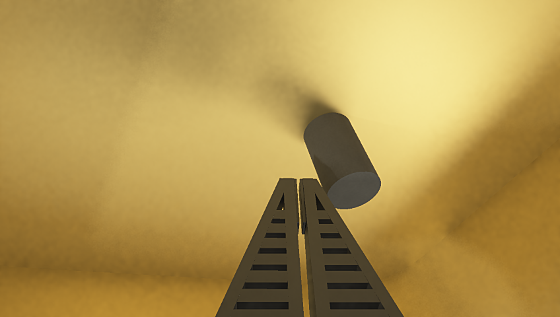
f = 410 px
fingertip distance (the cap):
16 mm
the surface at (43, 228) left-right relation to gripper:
left
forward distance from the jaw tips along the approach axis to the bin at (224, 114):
24 mm
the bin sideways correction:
left by 24 mm
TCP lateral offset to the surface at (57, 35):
left by 63 mm
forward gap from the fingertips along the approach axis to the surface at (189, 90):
21 mm
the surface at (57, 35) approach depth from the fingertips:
14 mm
